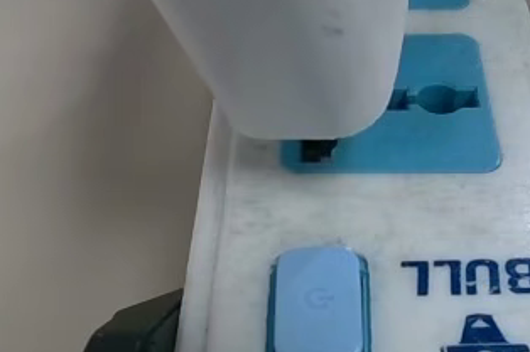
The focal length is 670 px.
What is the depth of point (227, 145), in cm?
10.3
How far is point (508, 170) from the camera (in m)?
0.098
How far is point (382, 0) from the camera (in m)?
0.081
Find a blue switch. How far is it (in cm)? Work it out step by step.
Location: (316, 314)
Endpoints: (267, 318), (368, 318)
Size in pixels = 368 − 267 = 101 px
Real size ≈ 1.3 cm
Distance from the camera = focal length × real size ÷ size in pixels = 670 × 1.3 ÷ 101 = 8.6 cm
